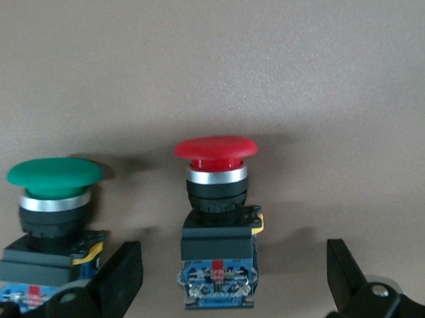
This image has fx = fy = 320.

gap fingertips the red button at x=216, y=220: 0.020 meters
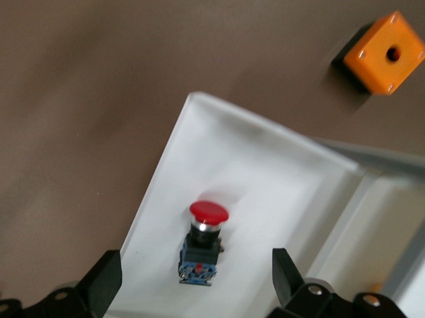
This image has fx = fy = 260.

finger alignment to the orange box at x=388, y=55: right by 0.250 meters, up by 0.180 meters
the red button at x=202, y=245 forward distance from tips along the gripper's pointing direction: 0.082 meters
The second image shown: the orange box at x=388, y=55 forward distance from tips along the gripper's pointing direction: 0.203 meters
